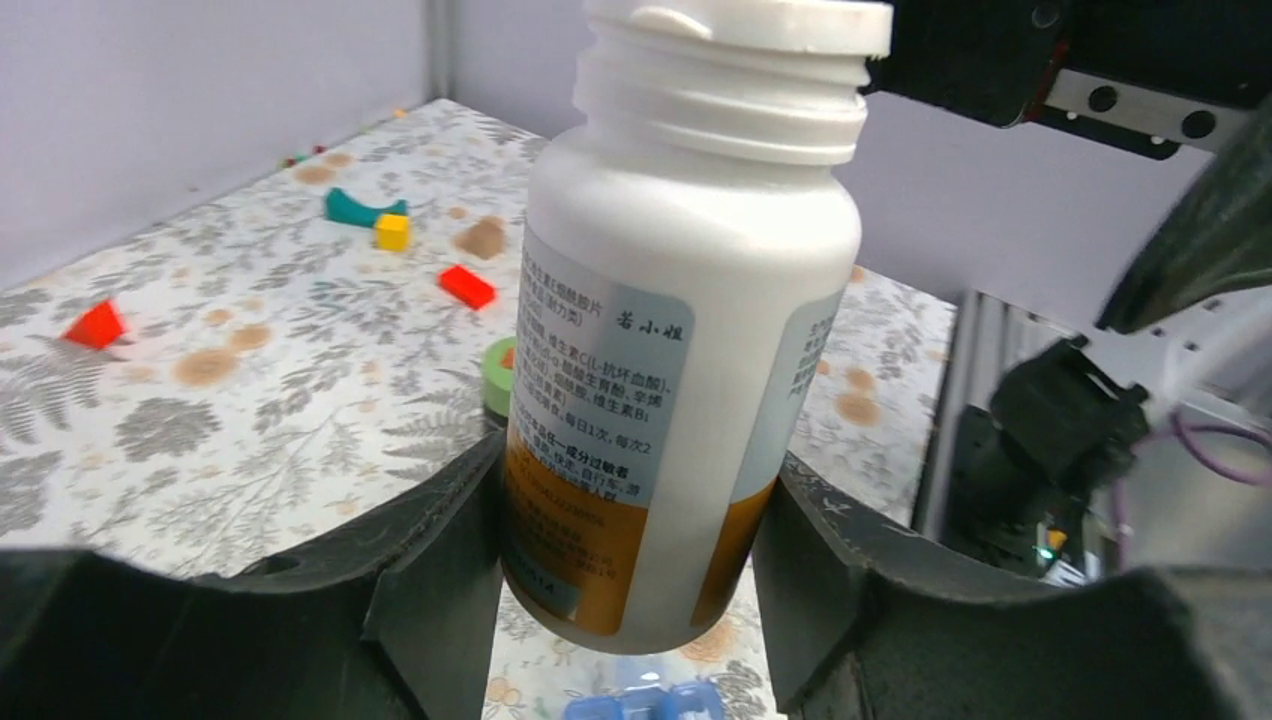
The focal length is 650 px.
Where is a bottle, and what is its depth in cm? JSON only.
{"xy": [695, 224], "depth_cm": 7.6}
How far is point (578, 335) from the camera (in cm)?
8.7
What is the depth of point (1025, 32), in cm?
15.3
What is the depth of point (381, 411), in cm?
48.6
